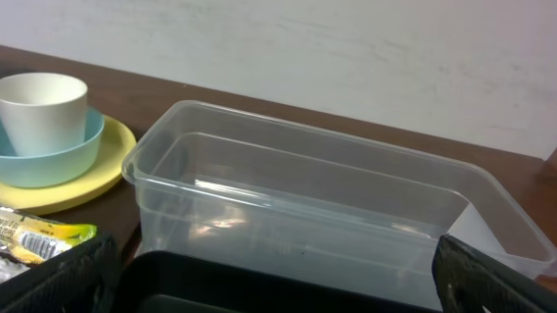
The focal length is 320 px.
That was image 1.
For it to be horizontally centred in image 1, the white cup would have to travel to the right.
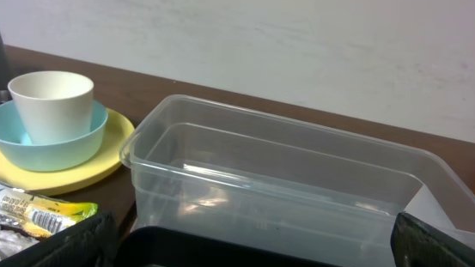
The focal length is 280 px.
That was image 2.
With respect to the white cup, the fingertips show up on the right side of the frame.
